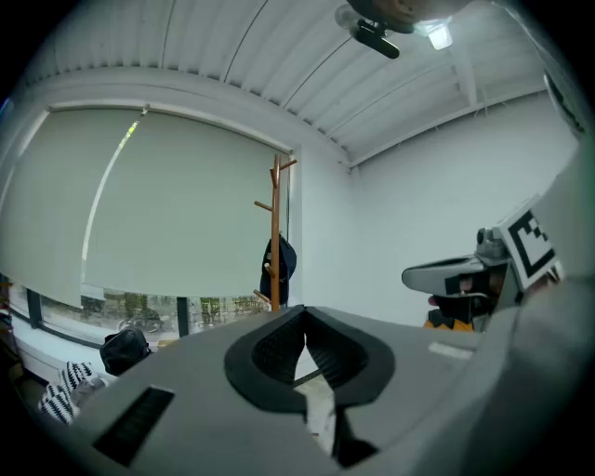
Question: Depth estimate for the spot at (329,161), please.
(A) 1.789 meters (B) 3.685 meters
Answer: A

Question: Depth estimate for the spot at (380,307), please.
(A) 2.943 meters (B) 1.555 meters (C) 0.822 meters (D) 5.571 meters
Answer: B

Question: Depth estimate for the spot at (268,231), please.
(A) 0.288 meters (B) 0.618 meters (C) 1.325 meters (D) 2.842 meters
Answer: C

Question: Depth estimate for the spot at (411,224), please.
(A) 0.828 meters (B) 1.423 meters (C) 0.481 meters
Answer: B

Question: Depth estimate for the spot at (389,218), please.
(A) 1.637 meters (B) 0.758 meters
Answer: A

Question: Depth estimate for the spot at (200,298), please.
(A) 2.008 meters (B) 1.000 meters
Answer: B

